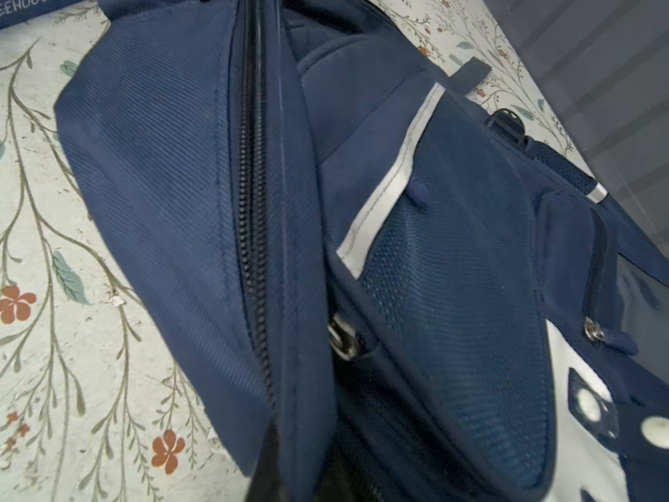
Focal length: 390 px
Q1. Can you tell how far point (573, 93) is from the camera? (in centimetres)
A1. Approximately 50.0 cm

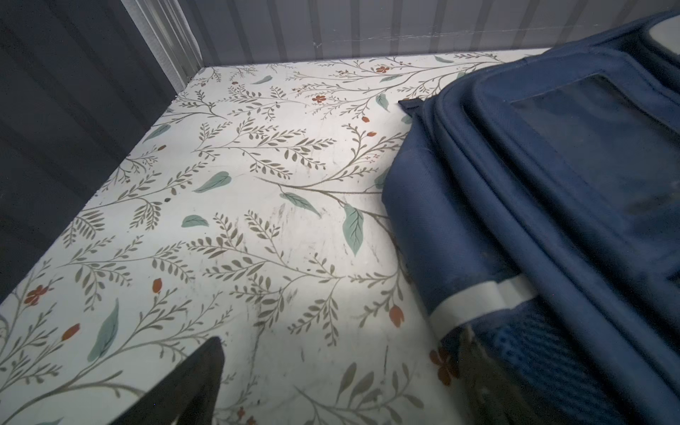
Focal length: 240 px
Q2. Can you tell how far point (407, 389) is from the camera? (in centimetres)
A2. Approximately 11.6 cm

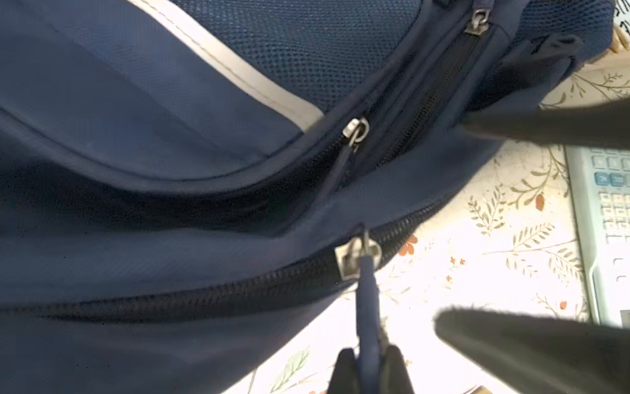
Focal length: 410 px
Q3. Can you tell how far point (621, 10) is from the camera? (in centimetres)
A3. Approximately 26.9 cm

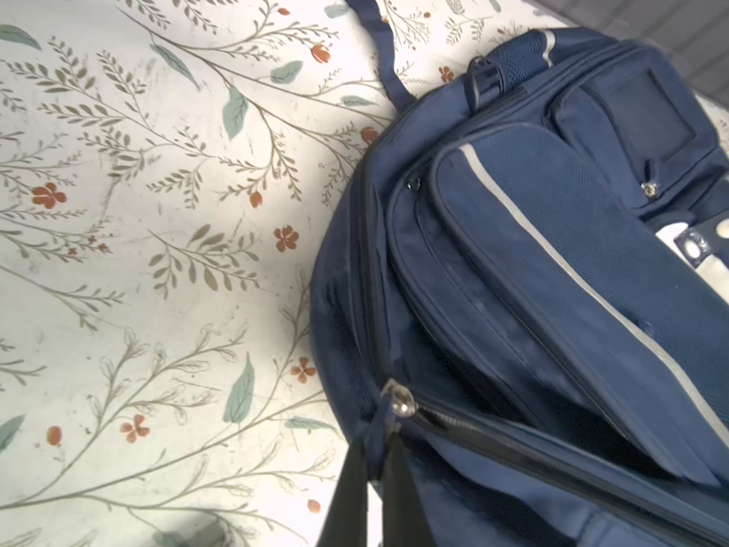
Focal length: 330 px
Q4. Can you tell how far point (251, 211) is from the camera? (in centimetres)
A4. Approximately 21.5 cm

